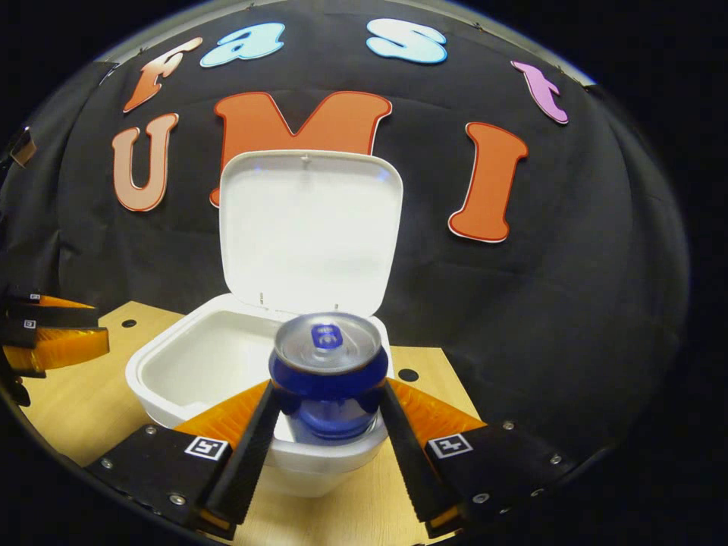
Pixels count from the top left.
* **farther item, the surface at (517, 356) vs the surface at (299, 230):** the surface at (517, 356)
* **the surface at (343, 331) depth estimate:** 11.8 cm
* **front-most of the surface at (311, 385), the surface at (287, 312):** the surface at (311, 385)
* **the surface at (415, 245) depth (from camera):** 48.2 cm
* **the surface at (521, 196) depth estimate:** 42.3 cm
